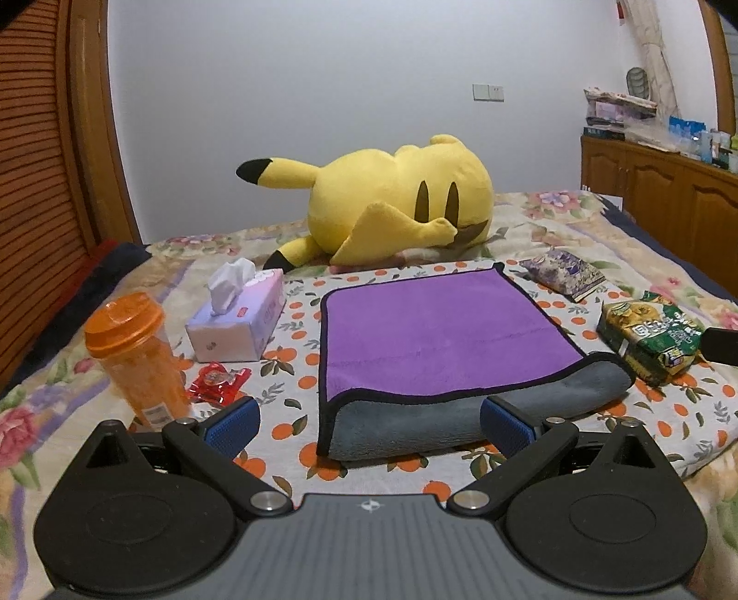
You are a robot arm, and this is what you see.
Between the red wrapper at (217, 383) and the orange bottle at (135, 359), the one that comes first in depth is the orange bottle.
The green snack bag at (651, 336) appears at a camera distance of 295 millimetres.
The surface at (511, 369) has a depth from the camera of 341 millimetres.
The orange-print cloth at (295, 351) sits 412 millimetres from the camera.
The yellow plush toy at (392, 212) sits 562 millimetres from the camera.
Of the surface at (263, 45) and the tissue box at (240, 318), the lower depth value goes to the tissue box at (240, 318).
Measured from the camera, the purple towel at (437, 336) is 405 millimetres away.
